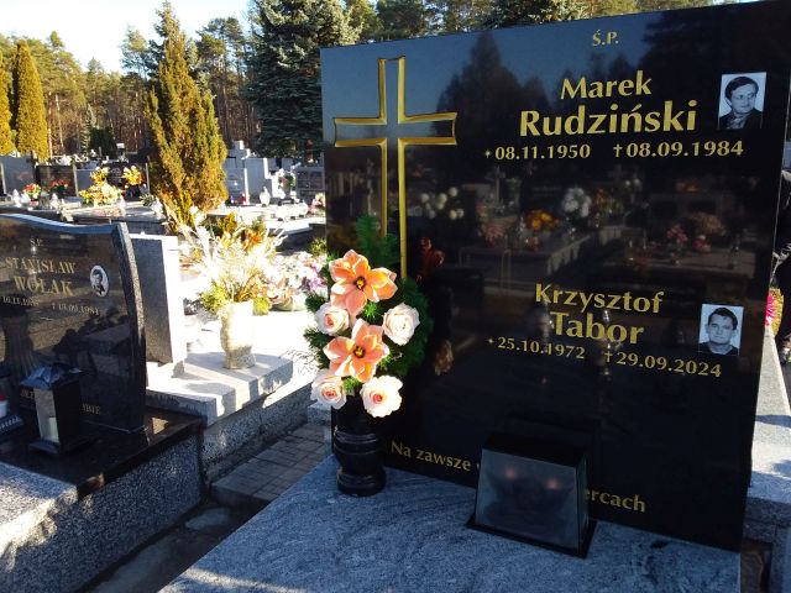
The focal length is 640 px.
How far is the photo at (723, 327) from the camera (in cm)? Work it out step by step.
Edges: (720, 305), (720, 355)
Actual span ≈ 11.7 cm
Apparent span = 355 − 305 = 50 px
Depth = focal length × actual span / apparent span = 640 × 11.7 / 50 = 149.8 cm
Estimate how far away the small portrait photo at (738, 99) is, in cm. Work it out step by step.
Edges: (740, 74), (740, 130)
Actual span ≈ 12.2 cm
Apparent span = 130 − 74 = 56 px
Depth = focal length × actual span / apparent span = 640 × 12.2 / 56 = 139.4 cm
